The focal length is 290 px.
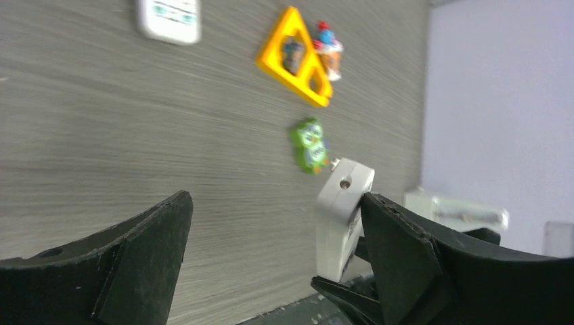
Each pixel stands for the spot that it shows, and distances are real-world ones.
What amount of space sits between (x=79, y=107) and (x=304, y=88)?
0.829 feet

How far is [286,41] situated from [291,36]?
11mm

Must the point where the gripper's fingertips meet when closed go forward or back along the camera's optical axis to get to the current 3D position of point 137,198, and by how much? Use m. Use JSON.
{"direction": "forward", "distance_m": 0.098}

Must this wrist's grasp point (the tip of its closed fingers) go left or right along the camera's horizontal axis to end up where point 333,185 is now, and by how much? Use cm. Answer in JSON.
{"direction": "right", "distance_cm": 2.7}

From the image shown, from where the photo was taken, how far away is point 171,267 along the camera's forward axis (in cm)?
11.7

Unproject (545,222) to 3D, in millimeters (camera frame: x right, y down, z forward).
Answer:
(579, 133, 649)

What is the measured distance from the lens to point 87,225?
220 mm

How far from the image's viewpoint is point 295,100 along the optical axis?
39.6 cm

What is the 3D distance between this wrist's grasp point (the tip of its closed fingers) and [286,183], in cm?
23.7

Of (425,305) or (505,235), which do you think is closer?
(425,305)

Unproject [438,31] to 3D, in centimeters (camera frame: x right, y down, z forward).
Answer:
(43.6, -38.0, 83.5)

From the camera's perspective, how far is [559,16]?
668 mm

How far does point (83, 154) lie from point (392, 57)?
61.1 cm

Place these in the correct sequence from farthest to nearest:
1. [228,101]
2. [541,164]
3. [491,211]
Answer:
[541,164]
[491,211]
[228,101]

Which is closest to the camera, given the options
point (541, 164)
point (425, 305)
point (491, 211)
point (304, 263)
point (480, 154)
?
point (425, 305)

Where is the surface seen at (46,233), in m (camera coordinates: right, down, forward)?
(-0.168, 0.049, 0.201)

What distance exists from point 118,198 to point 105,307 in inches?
7.32

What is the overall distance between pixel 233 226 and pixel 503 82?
0.770m

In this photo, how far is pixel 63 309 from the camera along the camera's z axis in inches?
2.35

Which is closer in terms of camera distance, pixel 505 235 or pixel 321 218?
pixel 321 218

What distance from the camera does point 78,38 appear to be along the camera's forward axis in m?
0.212

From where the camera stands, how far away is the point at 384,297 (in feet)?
0.391

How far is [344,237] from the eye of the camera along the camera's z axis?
158 millimetres

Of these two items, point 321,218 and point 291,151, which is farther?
point 291,151

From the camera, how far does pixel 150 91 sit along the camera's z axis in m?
0.252

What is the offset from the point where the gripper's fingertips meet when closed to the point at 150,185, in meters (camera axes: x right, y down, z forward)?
(-0.116, 0.001, 0.105)

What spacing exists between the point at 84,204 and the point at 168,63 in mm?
137
